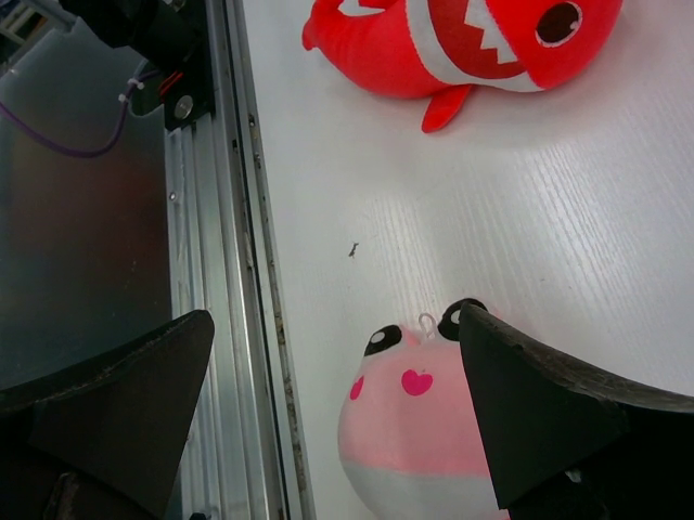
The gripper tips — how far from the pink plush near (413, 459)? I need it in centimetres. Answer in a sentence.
The gap from the gripper tips to the pink plush near (413, 459) is around 9.3 cm.
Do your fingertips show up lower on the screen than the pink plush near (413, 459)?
No.
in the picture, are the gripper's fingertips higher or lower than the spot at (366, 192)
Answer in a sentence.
The gripper's fingertips are lower in the picture.
